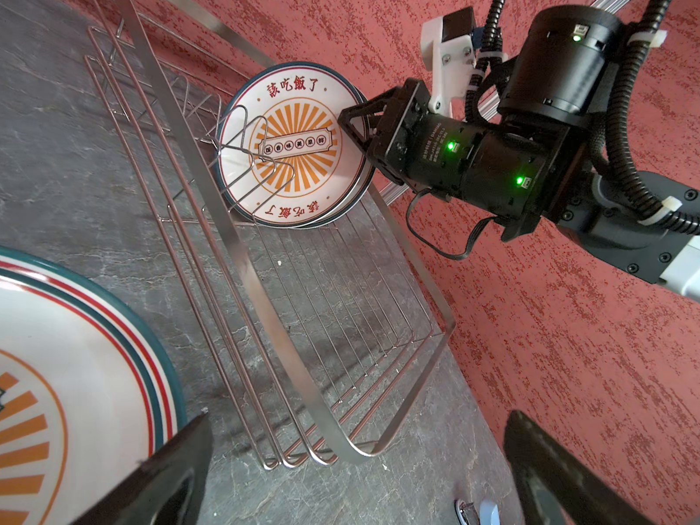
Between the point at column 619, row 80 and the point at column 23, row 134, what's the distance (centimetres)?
41.0 centimetres
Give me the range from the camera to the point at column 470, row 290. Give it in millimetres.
733 millimetres
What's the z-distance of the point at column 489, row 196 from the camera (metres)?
0.217 metres
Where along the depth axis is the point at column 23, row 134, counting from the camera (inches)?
8.9 inches
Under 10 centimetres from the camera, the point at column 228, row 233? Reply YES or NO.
NO
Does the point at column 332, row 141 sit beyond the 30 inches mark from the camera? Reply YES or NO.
NO
